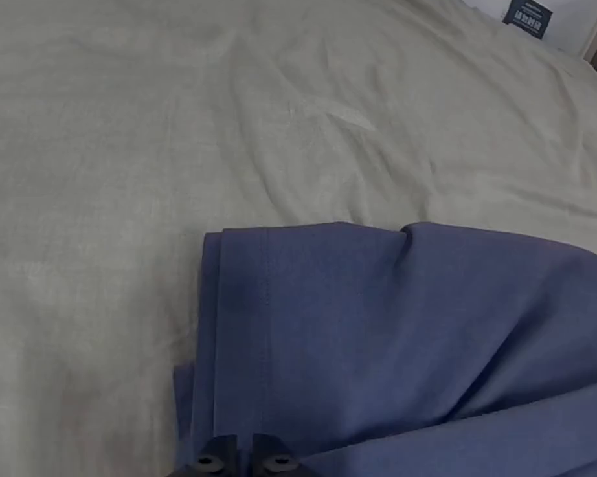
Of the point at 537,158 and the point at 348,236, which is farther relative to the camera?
the point at 537,158

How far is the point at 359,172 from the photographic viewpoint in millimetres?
214

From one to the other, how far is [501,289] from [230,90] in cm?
20.8

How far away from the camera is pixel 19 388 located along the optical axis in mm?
105

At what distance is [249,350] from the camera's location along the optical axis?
5.16 inches

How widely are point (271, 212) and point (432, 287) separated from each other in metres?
0.086

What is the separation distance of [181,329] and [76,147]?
0.129 m

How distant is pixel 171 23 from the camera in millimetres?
306

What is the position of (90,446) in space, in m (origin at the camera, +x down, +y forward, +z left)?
(0.074, 0.102, 0.072)

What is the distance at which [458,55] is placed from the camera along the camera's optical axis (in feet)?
1.415

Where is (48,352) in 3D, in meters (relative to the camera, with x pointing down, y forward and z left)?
(0.044, 0.117, 0.098)

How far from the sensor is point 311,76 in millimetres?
281

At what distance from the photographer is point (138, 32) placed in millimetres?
282

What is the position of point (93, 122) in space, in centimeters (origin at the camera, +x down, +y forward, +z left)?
(-7.5, 19.8, 12.3)

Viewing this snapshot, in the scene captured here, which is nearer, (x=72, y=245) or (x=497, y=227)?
(x=72, y=245)

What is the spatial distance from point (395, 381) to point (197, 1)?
43.0 centimetres

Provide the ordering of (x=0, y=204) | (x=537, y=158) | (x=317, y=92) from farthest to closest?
(x=537, y=158) → (x=317, y=92) → (x=0, y=204)

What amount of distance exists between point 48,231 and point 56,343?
59 mm

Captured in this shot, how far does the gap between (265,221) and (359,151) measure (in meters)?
0.088

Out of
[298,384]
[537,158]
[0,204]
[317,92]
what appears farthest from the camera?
[537,158]

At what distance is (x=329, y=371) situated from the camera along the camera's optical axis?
135 millimetres

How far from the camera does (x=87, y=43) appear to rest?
10.17 inches

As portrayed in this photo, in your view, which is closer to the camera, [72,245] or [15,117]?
[72,245]
